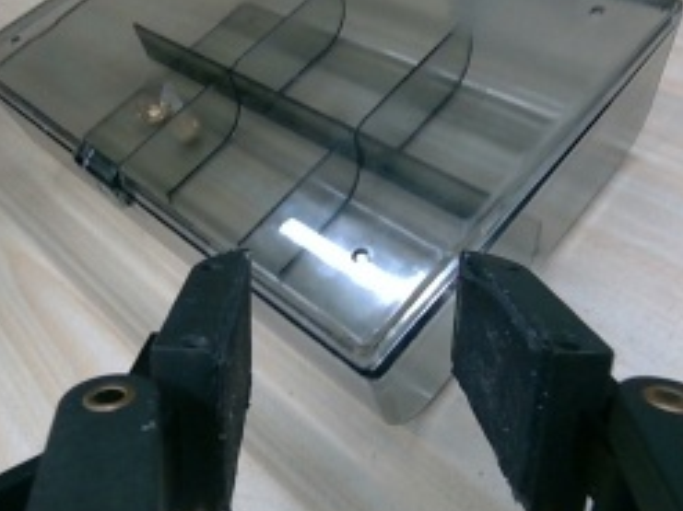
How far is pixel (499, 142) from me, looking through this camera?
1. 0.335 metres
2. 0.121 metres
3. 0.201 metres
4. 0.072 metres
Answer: 3
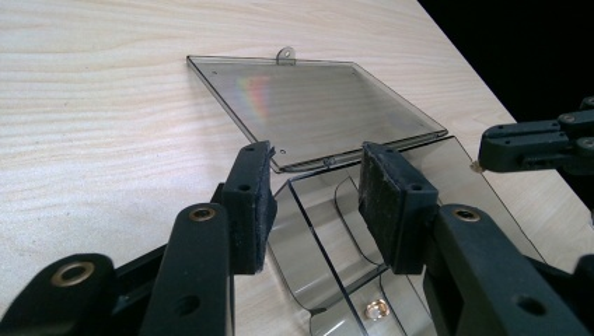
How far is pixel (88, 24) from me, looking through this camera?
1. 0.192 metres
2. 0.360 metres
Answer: 1
